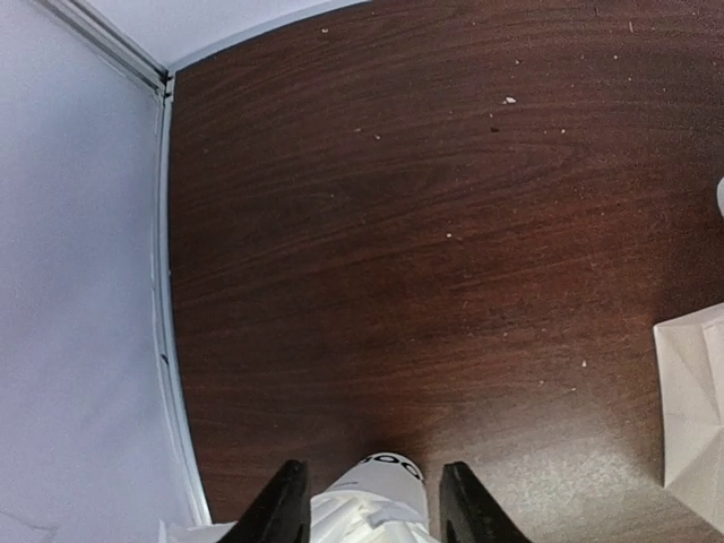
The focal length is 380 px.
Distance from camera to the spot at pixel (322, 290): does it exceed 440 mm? nope
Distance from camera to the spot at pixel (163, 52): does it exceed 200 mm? yep
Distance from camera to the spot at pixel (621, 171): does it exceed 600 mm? nope
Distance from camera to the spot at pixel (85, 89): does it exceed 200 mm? yep
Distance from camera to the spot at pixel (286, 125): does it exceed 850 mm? nope
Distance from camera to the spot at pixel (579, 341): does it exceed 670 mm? nope
